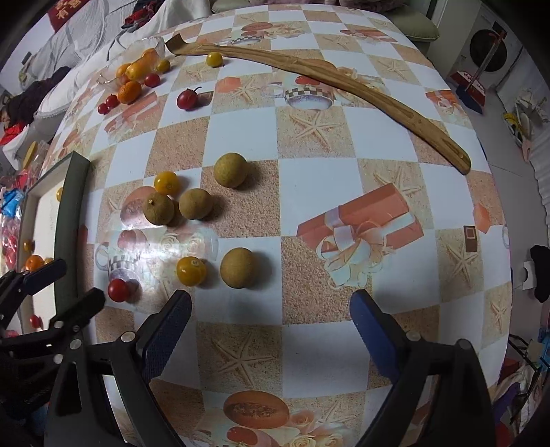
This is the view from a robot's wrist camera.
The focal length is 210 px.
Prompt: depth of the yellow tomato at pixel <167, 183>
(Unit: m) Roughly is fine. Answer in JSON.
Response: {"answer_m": 0.16}

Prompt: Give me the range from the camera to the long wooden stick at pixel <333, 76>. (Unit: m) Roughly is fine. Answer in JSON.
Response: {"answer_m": 0.17}

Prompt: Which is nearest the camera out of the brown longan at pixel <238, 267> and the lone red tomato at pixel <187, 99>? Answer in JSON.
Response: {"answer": "brown longan"}

